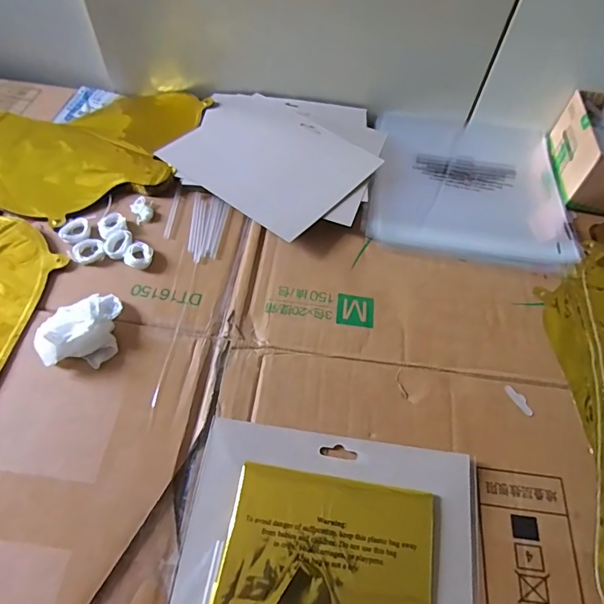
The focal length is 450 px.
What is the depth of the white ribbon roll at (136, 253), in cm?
41.6
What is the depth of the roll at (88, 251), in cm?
42.7
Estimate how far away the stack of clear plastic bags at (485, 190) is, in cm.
51.2
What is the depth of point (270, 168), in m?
0.491
